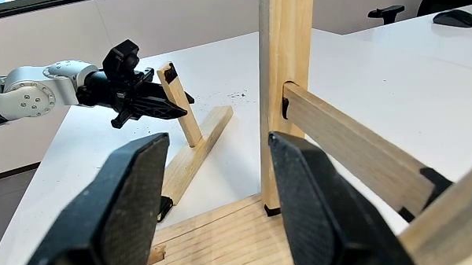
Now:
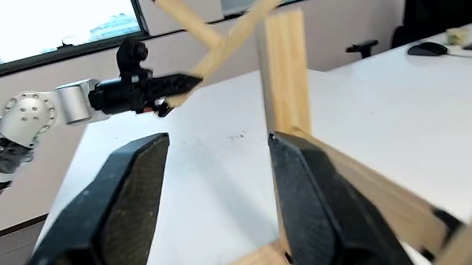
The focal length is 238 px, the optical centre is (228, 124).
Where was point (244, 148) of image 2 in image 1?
[242, 106]
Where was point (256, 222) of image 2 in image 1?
[243, 177]
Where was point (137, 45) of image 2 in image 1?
moved
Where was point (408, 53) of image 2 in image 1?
[434, 21]
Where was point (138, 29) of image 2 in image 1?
out of view
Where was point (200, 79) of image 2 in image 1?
moved
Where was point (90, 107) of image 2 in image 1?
moved
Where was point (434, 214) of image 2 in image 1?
[424, 170]
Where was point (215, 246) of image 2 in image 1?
[201, 195]
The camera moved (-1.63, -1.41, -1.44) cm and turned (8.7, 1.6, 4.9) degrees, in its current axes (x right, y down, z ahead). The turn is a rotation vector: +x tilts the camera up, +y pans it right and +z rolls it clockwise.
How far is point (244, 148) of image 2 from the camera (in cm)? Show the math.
Match in image 1: (242, 106)
Lens distortion: small
With the camera's turn undone = (242, 106) rotated by (-8.7, -1.6, -4.9) degrees = (235, 141)
Disparity in x = 235 − 244 = -9 px, too small to triangulate
Depth by eye ≈ 46.3 cm
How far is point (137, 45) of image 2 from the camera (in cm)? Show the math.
Match in image 1: it moved, so can't triangulate
Depth by eye ≈ 31.4 cm
